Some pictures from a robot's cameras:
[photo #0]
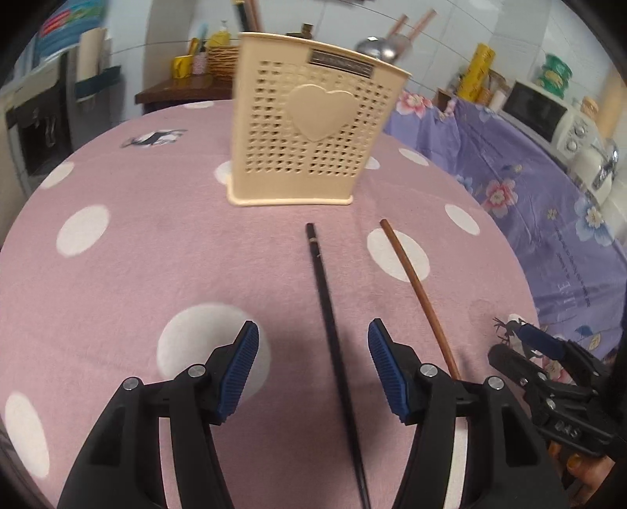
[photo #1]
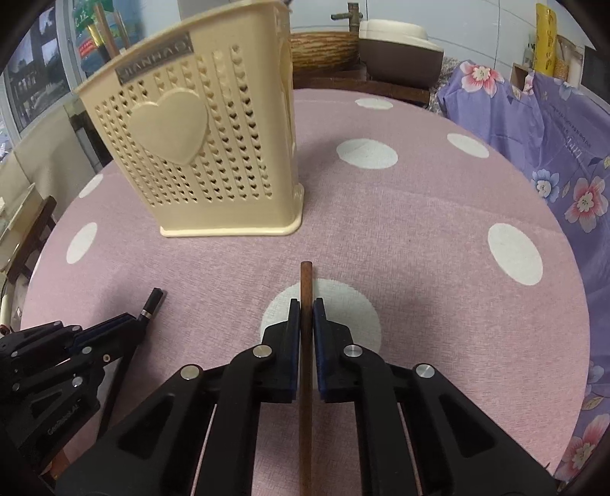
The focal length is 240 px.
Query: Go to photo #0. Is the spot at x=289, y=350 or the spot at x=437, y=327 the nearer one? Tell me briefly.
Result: The nearer one is the spot at x=289, y=350.
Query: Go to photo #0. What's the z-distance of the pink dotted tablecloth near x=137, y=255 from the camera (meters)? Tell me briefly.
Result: That's 0.153 m.
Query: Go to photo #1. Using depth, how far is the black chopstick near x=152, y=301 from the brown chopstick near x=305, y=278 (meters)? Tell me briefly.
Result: I get 0.112 m.
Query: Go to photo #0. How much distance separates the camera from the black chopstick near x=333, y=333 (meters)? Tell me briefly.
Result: That's 0.152 m.
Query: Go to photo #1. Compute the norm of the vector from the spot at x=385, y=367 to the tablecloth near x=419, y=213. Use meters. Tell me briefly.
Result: Around 0.150 m, point to point.
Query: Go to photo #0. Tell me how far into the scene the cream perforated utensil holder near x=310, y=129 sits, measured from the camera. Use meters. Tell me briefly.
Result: Maybe 0.172 m.
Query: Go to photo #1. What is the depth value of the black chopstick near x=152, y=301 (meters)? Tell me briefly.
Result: Looks like 0.138 m.
